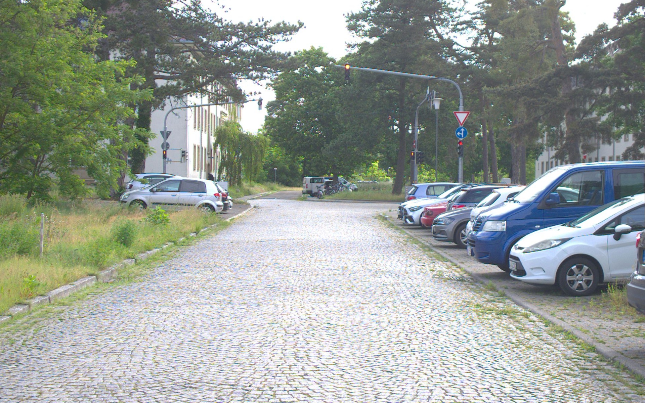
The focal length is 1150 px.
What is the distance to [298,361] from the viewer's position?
985cm

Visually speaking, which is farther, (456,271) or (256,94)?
(256,94)

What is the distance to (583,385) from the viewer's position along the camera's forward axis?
952 centimetres

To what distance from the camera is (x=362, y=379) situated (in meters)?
8.99

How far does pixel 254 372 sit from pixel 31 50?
35140mm

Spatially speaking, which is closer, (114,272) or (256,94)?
(114,272)

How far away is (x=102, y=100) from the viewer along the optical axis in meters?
40.9

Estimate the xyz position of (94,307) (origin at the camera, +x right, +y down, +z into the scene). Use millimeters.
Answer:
(-2852, 1381, 14512)

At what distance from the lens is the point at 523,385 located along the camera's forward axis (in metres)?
9.11

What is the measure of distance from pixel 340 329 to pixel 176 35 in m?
48.8

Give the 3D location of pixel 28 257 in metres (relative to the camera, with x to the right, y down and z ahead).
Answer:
(-4.75, 0.97, 18.75)

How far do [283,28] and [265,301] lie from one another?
49.1 meters

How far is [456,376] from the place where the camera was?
9238 mm

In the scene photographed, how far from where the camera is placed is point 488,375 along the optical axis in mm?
9459

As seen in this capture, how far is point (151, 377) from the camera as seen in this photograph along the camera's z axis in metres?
8.98

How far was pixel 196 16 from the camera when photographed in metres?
65.6

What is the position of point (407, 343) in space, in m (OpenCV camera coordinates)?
(0.85, 1.40, 11.13)

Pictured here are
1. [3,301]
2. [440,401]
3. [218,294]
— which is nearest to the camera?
[440,401]

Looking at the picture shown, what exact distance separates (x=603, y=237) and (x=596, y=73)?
89.4 feet

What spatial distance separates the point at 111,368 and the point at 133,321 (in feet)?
11.2

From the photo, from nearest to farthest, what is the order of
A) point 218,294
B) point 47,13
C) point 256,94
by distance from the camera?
point 218,294 → point 47,13 → point 256,94

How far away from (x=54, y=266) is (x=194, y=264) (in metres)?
3.85

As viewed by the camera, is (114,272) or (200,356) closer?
(200,356)
